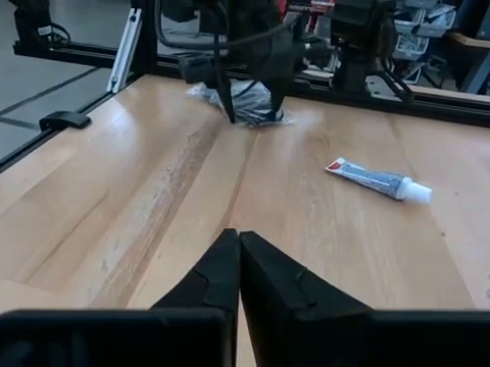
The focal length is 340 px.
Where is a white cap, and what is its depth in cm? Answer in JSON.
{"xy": [417, 193], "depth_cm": 31.9}
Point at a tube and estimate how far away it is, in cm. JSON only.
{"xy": [396, 185], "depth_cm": 32.8}
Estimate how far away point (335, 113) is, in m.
0.511
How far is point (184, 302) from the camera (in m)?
0.062
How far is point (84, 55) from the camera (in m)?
0.627
